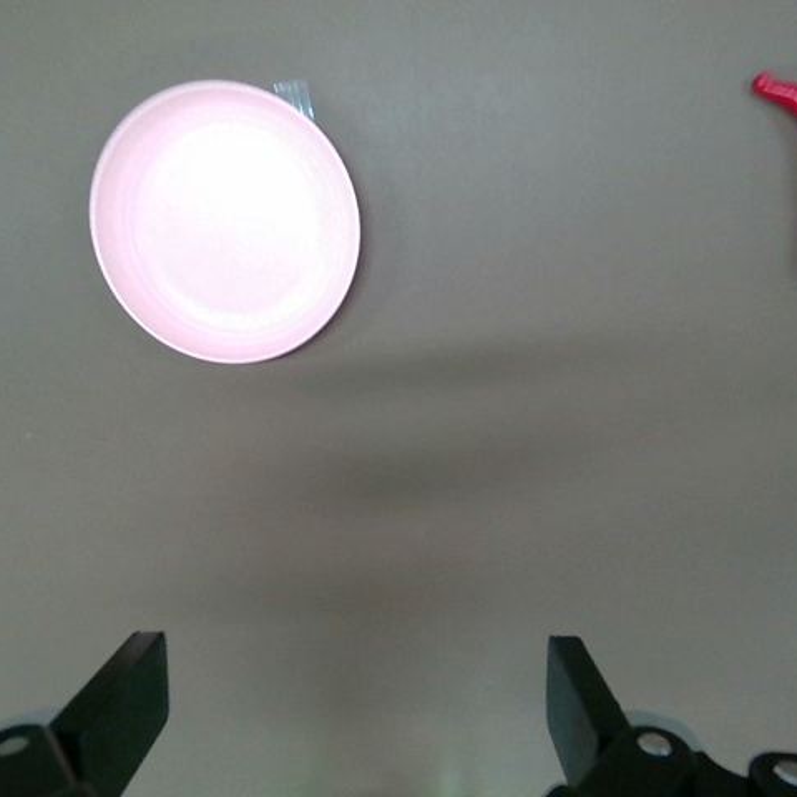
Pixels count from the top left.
lens-to-pink plate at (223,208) distance:
47.8 centimetres
the pink plate offset left or right of the gripper:
left 12.2 centimetres
